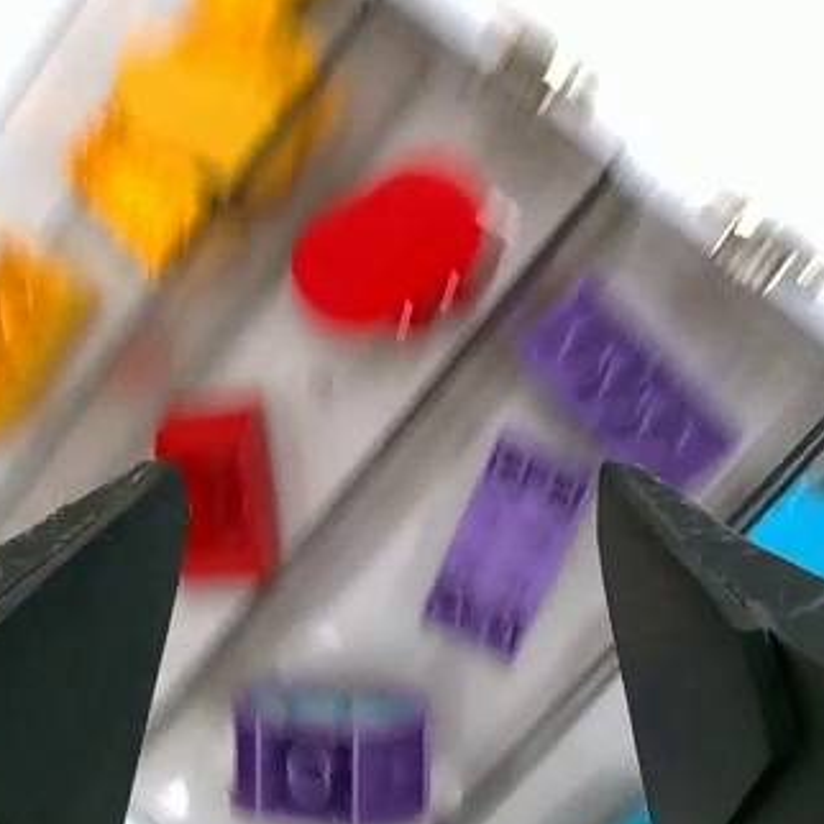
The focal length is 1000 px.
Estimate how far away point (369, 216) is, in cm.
29.5
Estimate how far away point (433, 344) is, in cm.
32.2
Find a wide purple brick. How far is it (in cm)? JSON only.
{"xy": [326, 756], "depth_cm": 29.0}
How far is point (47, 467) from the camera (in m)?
0.361
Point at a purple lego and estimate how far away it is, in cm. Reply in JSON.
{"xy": [513, 533], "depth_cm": 29.7}
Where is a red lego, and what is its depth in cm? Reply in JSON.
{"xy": [213, 438], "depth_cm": 32.1}
